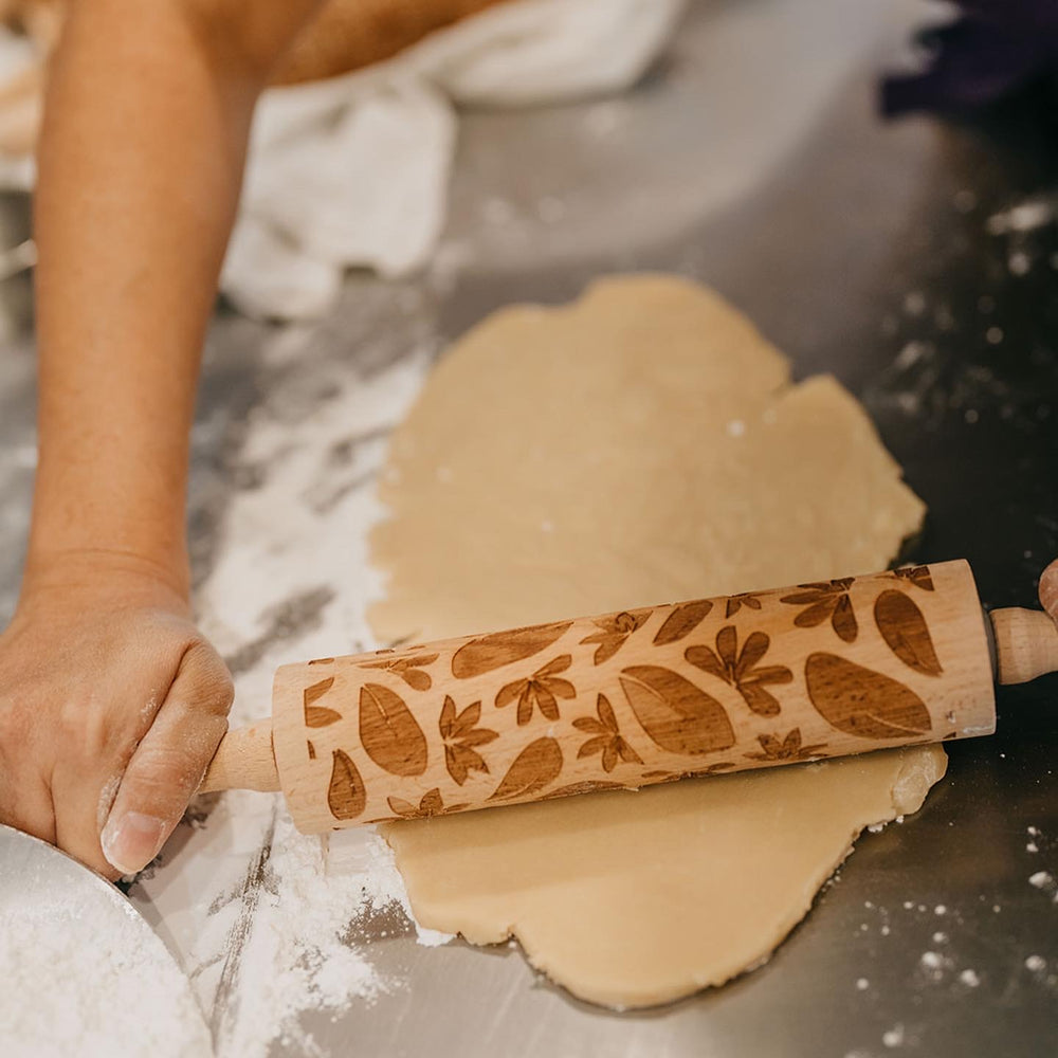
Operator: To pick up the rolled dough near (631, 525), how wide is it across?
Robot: 167 mm.
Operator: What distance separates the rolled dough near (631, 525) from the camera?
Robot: 539 mm.
